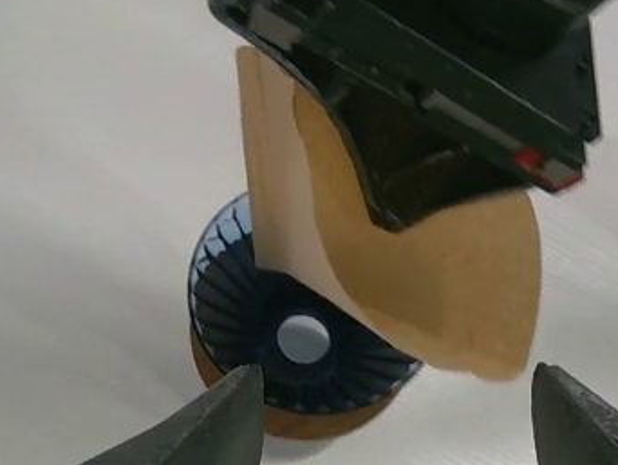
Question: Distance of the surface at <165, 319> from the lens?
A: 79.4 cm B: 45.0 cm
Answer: B: 45.0 cm

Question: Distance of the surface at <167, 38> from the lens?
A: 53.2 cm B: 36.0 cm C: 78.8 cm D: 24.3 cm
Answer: A: 53.2 cm

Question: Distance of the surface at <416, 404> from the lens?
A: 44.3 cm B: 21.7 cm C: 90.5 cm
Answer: A: 44.3 cm

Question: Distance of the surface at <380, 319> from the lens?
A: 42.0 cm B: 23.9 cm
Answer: B: 23.9 cm

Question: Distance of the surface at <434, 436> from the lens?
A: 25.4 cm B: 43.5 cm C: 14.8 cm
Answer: B: 43.5 cm

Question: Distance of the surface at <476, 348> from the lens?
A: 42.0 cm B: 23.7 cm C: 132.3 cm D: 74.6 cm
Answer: B: 23.7 cm

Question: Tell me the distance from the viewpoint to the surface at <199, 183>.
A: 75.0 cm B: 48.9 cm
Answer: B: 48.9 cm

